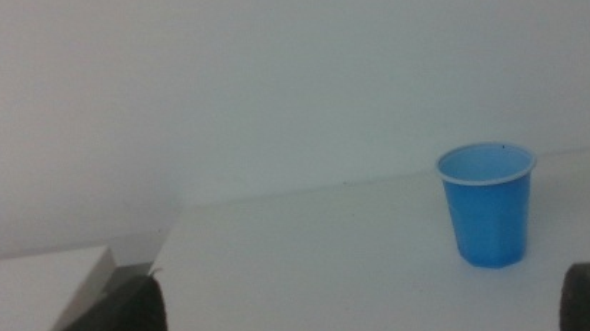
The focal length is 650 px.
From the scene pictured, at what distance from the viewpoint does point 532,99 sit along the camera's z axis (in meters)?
0.613

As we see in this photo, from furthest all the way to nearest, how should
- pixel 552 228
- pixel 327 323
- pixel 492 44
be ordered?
pixel 492 44 > pixel 552 228 > pixel 327 323

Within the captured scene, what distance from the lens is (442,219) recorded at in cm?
55.5

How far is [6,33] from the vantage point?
0.629 metres

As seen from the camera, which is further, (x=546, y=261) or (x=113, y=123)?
(x=113, y=123)

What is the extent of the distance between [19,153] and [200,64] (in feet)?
0.698

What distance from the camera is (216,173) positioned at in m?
0.675

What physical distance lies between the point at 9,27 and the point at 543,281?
0.520 m

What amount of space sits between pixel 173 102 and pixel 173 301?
209mm

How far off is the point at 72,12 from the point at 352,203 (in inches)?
12.39

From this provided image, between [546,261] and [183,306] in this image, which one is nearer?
[546,261]

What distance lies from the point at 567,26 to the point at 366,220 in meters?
0.260

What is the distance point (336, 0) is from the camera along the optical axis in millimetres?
587

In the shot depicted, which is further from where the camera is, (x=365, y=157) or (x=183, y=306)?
(x=365, y=157)

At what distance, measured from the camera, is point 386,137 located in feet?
2.104

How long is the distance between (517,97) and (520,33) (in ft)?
0.208

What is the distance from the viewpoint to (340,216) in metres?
0.600

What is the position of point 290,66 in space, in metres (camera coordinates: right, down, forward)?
(-0.004, -0.095, 0.618)

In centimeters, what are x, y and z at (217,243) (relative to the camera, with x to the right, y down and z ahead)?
(-7.0, 7.2, 60.5)

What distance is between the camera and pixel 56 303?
562 mm

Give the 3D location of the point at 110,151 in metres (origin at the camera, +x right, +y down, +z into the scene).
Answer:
(-0.185, -0.014, 0.673)

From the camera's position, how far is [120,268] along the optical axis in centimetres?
65.7

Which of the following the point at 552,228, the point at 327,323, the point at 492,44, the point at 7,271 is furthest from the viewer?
the point at 7,271
